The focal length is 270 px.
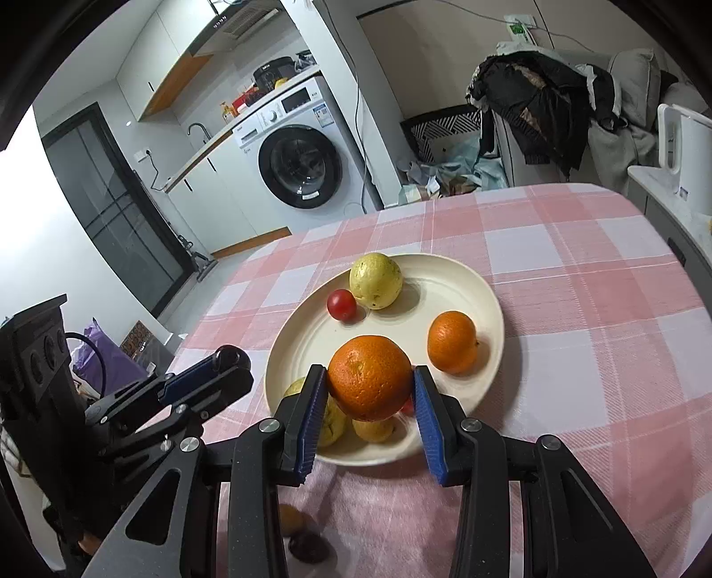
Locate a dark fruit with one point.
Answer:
(306, 549)

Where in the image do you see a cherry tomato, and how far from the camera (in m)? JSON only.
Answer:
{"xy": [341, 304], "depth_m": 0.248}

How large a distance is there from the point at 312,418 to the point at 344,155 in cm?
127.1

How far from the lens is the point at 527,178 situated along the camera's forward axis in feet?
2.38

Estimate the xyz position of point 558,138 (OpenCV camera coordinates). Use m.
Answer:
(0.575, -0.515, 0.554)

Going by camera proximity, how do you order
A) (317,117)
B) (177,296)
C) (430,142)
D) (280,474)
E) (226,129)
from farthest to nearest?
(177,296) > (430,142) > (226,129) > (317,117) > (280,474)

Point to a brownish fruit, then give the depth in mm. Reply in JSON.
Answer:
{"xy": [292, 517], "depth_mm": 129}

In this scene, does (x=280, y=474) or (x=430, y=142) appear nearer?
(x=280, y=474)

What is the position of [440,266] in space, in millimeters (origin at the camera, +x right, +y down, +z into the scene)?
(63, -37, 235)

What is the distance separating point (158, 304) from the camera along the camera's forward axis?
5.790ft

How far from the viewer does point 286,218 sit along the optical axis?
1.50 meters

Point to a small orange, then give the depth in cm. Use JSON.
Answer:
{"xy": [451, 342], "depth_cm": 15.7}

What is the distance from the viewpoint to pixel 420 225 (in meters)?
0.34

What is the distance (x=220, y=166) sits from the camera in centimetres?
141.3

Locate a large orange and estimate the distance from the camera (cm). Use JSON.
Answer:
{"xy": [370, 378], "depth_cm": 10.6}

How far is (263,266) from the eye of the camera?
0.46 meters

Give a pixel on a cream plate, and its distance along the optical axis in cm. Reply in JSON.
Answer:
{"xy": [463, 284], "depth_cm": 21.5}

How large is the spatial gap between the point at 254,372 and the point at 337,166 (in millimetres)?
1141

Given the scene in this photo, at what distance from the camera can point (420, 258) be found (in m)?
0.25

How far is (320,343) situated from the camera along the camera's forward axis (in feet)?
0.83

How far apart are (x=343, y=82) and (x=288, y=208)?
77.2 centimetres

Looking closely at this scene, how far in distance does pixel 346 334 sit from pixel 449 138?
5.264 feet

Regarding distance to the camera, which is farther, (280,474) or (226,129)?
(226,129)
